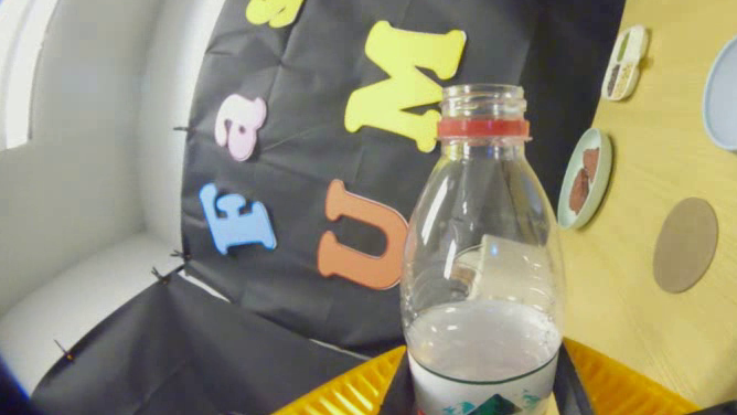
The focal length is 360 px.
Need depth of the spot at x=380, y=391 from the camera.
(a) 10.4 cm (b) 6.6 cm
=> (a)
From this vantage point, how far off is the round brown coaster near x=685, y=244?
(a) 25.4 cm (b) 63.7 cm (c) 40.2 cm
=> (a)
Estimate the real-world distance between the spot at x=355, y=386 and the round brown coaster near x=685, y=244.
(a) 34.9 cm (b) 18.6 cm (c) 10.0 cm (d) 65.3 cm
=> (a)
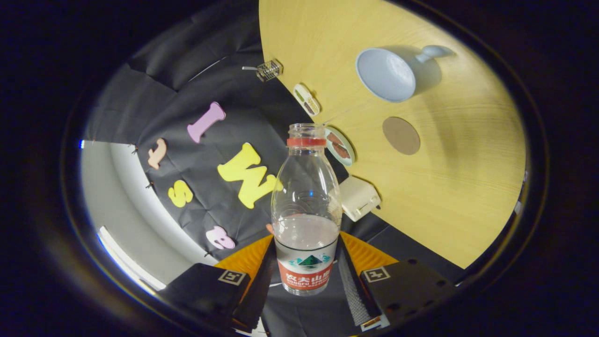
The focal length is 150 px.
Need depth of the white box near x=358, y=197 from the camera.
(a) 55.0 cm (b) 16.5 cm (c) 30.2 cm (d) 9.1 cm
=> (a)
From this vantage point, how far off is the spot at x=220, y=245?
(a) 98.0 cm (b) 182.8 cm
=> (a)
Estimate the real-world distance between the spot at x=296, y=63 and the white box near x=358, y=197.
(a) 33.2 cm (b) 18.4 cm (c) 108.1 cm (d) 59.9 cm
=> (d)
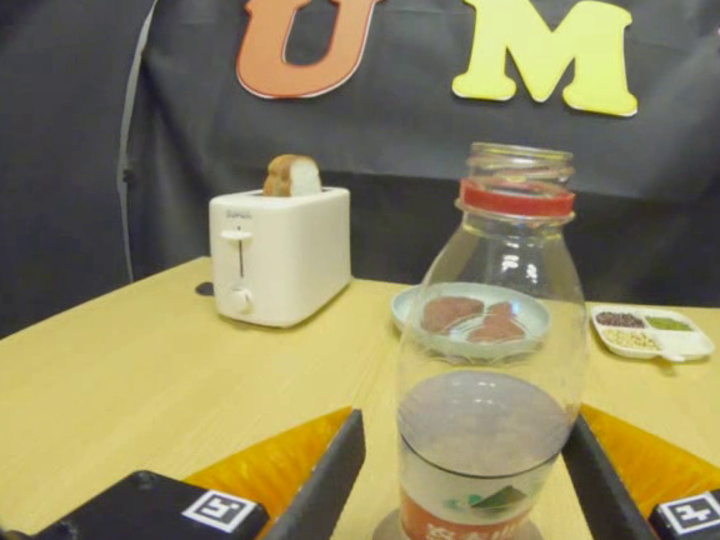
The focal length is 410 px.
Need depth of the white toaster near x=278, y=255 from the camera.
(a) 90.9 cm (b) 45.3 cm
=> (b)
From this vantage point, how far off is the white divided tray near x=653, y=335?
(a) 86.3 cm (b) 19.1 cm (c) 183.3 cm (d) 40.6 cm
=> (d)
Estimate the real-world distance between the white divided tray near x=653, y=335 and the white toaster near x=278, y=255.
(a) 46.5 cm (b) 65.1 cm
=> (a)
